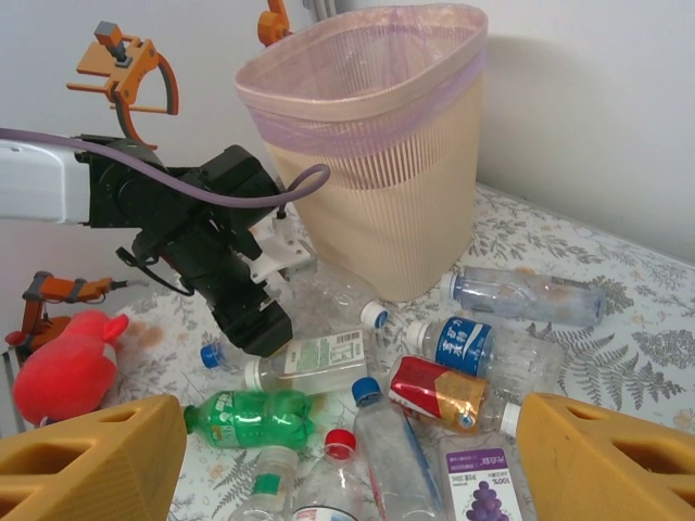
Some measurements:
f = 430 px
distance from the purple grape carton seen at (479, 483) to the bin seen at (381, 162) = 0.307 m
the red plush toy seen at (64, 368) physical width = 0.097 m
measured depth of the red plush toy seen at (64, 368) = 0.504 m
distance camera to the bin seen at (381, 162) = 0.424 m
